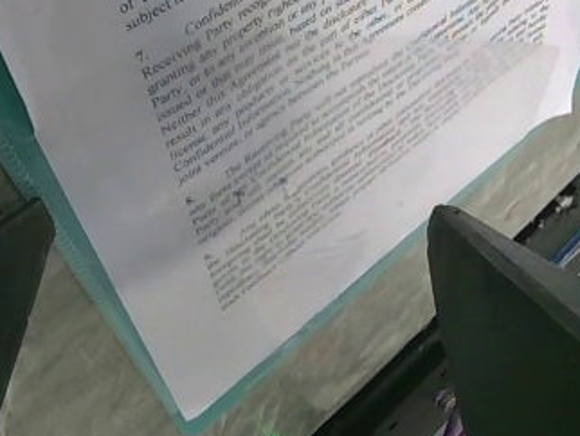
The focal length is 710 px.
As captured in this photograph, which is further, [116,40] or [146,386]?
[146,386]

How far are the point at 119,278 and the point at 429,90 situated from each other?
12.0 centimetres

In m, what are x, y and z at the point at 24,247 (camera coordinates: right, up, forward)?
(-0.053, -0.006, 0.141)

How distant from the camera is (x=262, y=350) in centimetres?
25.8

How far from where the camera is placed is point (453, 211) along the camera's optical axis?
0.462 feet

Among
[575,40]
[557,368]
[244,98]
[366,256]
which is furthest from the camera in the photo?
[575,40]

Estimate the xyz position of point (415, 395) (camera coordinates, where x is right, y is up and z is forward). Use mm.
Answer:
(64, -91, 380)

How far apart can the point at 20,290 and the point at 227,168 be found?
6.5 cm

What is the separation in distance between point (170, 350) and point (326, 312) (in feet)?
0.26

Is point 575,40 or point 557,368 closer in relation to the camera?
point 557,368

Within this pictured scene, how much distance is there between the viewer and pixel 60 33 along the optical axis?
5.06 inches

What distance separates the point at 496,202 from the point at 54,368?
0.23 metres

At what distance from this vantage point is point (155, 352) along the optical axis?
212mm

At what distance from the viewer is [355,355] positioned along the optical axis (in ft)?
1.07

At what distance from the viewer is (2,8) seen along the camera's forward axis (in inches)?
4.65

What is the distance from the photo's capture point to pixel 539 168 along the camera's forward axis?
0.36 meters

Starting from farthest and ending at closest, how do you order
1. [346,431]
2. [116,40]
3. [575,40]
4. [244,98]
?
[346,431]
[575,40]
[244,98]
[116,40]

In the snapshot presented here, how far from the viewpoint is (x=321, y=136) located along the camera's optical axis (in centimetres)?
20.6

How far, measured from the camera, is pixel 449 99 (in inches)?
9.79

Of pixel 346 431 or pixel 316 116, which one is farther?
pixel 346 431

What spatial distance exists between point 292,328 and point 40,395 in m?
0.10

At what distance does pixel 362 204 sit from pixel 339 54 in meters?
0.07

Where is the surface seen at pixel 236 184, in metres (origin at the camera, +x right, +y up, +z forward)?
(-0.015, 0.009, 0.193)
